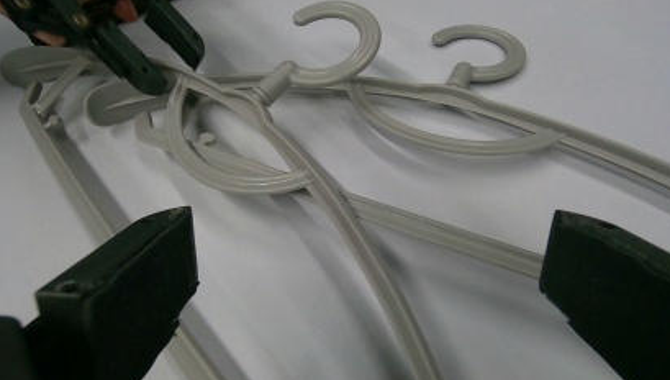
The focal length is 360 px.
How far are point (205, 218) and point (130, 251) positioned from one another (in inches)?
5.09

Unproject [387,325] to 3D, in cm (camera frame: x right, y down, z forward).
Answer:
(2.2, 5.7, 15.1)

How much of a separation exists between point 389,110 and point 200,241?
0.440ft

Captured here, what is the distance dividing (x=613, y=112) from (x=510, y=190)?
3.41 inches

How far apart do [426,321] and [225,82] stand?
19.8 centimetres

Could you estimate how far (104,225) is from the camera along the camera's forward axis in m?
0.193

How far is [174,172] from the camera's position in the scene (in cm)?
21.1

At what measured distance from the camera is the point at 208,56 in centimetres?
27.4

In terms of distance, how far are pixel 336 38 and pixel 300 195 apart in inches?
5.67

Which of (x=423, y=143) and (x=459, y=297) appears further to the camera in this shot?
(x=423, y=143)

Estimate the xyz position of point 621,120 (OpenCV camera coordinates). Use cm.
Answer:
(16.1, -3.9, 20.0)

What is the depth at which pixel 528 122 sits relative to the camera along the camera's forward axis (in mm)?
199

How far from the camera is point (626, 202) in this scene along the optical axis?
17.2 centimetres

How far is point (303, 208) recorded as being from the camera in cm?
18.8

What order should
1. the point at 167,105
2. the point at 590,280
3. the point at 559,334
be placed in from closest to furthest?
the point at 590,280
the point at 559,334
the point at 167,105

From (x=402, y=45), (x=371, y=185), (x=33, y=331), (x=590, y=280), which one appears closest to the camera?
(x=33, y=331)

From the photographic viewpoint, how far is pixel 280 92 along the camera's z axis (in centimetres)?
21.1

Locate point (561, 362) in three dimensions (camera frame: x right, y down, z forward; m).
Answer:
(0.087, 0.067, 0.136)

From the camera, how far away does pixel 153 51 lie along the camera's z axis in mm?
282

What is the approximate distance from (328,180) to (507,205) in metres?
0.091

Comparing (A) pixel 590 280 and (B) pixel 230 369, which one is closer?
(A) pixel 590 280

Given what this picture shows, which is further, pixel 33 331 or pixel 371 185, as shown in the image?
pixel 371 185

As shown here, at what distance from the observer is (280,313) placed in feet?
0.518
